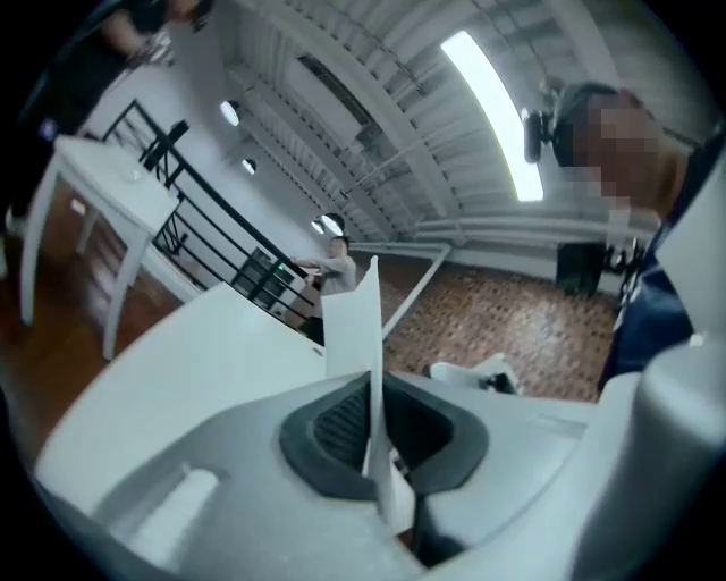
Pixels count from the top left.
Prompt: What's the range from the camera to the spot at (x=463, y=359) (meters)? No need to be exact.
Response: 1.43

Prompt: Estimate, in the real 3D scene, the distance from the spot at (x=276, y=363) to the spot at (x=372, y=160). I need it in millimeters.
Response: 2655

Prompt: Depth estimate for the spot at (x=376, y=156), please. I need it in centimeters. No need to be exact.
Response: 210

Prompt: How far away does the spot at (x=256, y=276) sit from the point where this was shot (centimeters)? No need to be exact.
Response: 534

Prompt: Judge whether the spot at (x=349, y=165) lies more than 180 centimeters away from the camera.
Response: Yes.

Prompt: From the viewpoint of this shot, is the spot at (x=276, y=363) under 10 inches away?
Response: No.

